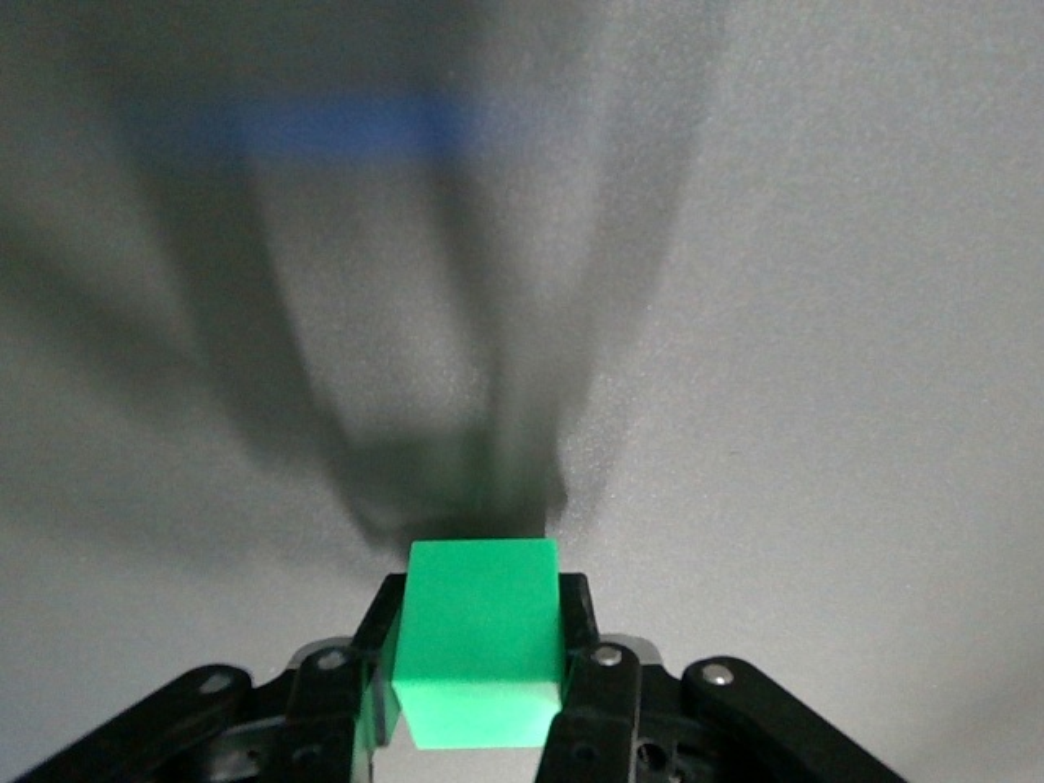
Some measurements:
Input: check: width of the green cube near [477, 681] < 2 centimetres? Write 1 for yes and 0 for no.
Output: 0
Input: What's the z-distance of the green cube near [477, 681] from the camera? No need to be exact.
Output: Close to 5 inches.
